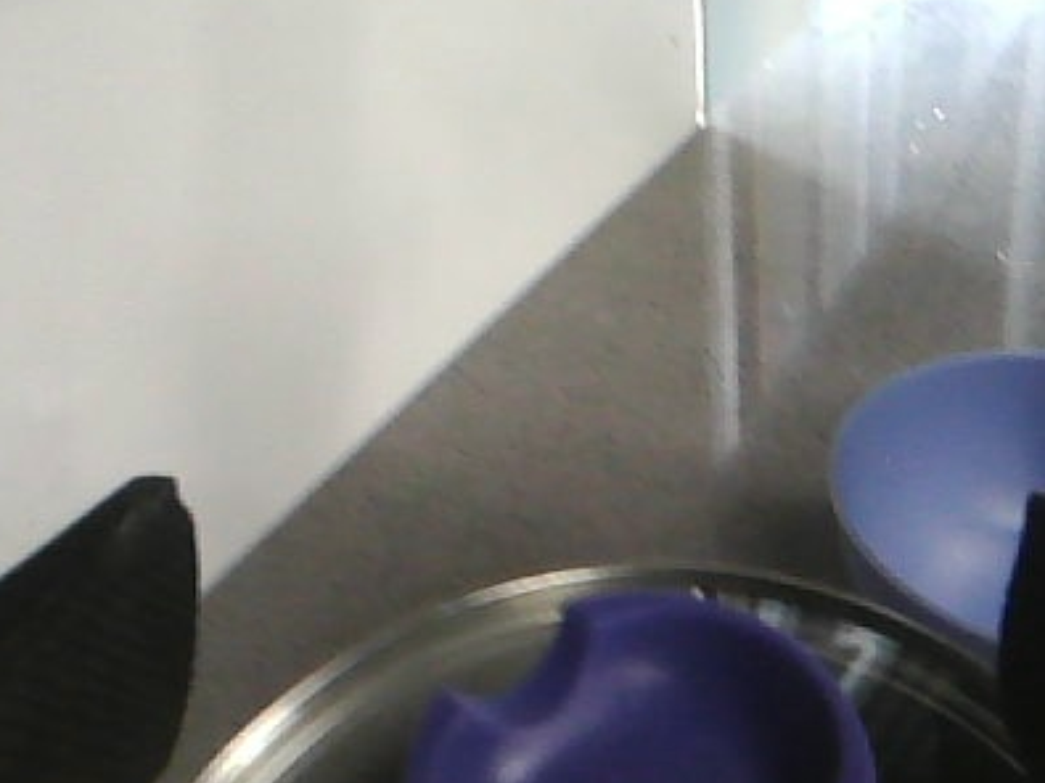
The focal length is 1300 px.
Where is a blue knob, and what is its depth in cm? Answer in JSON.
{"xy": [646, 765], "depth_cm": 17.7}
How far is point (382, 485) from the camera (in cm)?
52.3
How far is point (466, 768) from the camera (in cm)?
17.5
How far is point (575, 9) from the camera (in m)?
0.659
